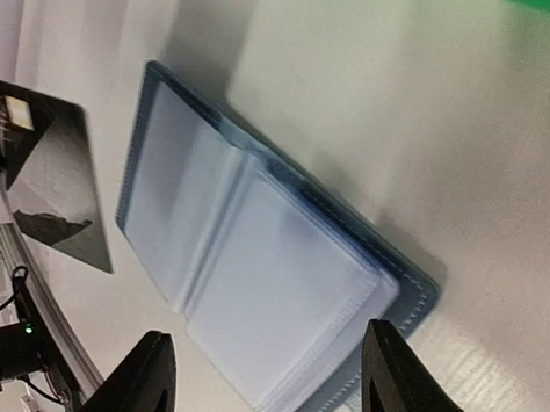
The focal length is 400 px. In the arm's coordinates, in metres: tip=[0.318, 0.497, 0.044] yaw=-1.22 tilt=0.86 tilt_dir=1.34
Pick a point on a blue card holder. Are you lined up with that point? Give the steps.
Blue card holder: at (277, 274)
Spot straight below the gripper: (334, 308)
Gap right in the picture ~ -0.023 m
Gap up in the picture ~ 0.006 m
Picture right, in the arm's axes = (cos(yaw), sin(yaw)) = (cos(-1.22), sin(-1.22)) = (0.344, -0.939)
Picture up, in the arm's axes = (-sin(yaw), cos(yaw)) = (0.939, 0.344)
Move = gap right * picture right + gap up * picture up = -0.023 * (0.344, -0.939) + 0.006 * (0.939, 0.344) = (-0.002, 0.024) m
Goal = tip + move = (0.318, 0.497) + (-0.002, 0.024) = (0.316, 0.521) m
Length of the move = sqrt((-0.002)**2 + 0.024**2) = 0.024 m
Lined up (within 0.02 m)? 0.024 >= 0.02, so no
